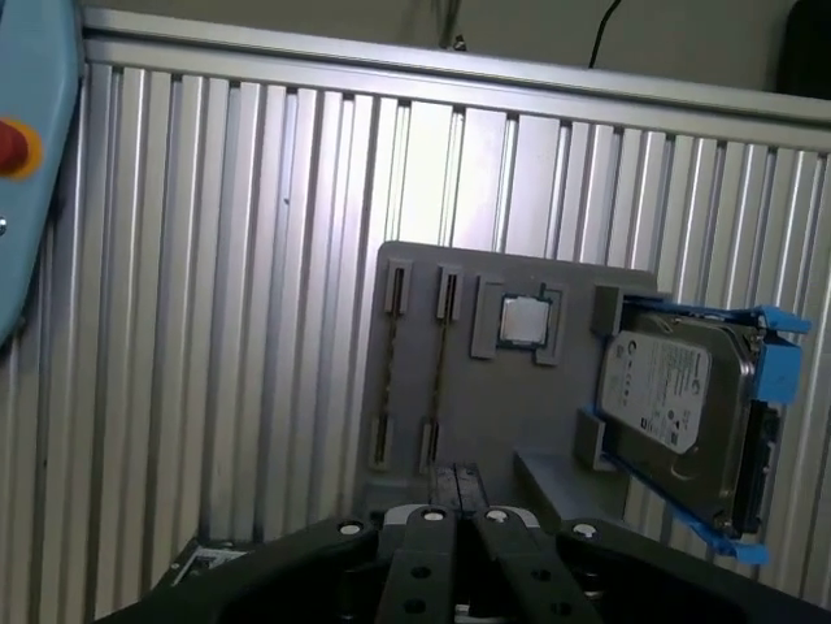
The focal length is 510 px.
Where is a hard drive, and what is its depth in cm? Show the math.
Pixel: (688, 429)
Edges: (669, 501), (706, 316)
Size in the image = √((706 − 669)² + (501 − 316)²) = 189 px
Real size ≈ 10.3 cm
Distance = focal length × real size ÷ size in the image = 510 × 10.3 ÷ 189 = 27.8 cm
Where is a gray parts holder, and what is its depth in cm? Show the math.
Pixel: (486, 351)
Edges: (366, 375), (594, 400)
Size in the image = √((594 − 366)² + (400 − 375)²) = 229 px
Real size ≈ 17.0 cm
Distance = focal length × real size ÷ size in the image = 510 × 17.0 ÷ 229 = 37.9 cm
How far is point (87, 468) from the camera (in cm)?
37.2
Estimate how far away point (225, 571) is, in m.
0.09
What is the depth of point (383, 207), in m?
0.37
